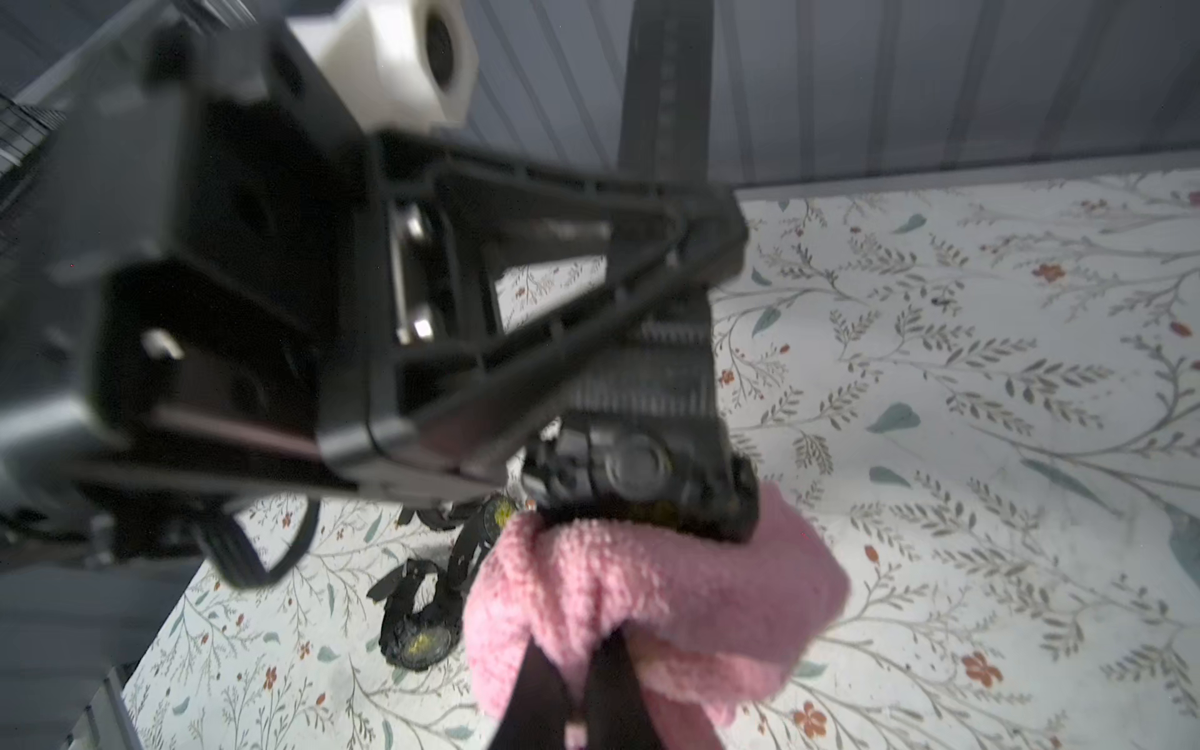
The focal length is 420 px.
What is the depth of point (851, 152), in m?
0.406
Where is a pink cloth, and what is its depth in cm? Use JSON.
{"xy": [648, 596], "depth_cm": 7.5}
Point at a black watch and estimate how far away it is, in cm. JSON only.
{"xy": [643, 473], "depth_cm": 8.6}
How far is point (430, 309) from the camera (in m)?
0.078
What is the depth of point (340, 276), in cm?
8.1
